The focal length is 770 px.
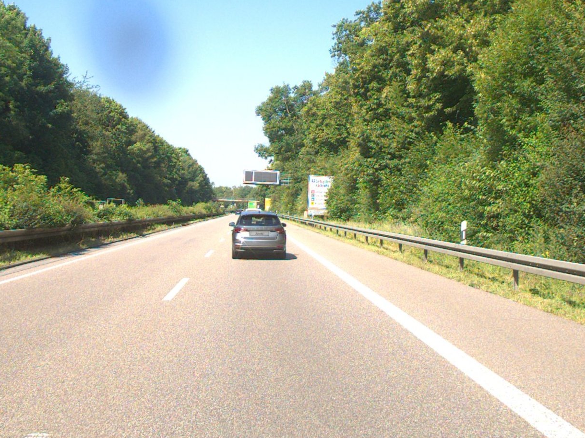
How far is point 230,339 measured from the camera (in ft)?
30.5

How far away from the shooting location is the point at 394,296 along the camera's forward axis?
1435 cm

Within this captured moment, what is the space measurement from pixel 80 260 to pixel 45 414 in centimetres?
1736

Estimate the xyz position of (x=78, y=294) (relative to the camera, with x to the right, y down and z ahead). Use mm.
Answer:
(-3869, 1301, 13946)

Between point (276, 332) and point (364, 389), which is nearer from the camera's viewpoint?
point (364, 389)

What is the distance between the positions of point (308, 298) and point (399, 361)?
573 centimetres

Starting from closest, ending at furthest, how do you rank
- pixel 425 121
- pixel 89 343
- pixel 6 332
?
1. pixel 89 343
2. pixel 6 332
3. pixel 425 121

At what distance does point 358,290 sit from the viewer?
1531 centimetres

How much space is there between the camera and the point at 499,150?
26.0m

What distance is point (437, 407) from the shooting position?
625cm

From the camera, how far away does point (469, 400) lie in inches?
257

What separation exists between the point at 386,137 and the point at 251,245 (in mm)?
24474

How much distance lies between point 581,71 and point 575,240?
4249 millimetres

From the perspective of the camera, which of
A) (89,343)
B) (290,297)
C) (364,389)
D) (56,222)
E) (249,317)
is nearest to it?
(364,389)

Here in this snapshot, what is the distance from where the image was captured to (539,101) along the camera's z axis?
23.8 meters

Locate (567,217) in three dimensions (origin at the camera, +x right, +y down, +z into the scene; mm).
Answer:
(6284, -31, 17903)

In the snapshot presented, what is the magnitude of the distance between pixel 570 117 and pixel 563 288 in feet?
16.7

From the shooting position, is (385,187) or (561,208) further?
(385,187)

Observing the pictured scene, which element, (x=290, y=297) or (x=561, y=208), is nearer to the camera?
(x=290, y=297)

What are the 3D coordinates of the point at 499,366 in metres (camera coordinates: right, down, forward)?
(2.12, 1.44, 8.02)

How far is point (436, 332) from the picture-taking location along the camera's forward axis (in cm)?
1008

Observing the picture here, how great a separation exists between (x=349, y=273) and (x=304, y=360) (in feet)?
37.2

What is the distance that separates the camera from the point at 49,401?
6.14 meters
